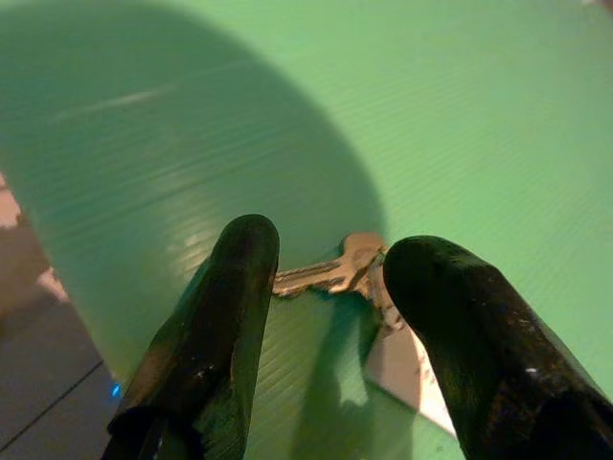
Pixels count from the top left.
(1) If you measured straight from the silvery key @ <330, 272> to the point at <457, 189> with a ruler, what would you get? (Unit: mm)
Solution: Around 79 mm.
(2) What distance is the silvery key @ <330, 272> from the camera at? (Unit: mm)
Solution: Around 116 mm.
(3) Give me the range from the camera to the point at <340, 295>. (Unit: mm)
Solution: 119 mm from the camera.
(4) In this picture, how far from the camera is the point at <267, 260>? (Unit: mm)
Solution: About 91 mm.
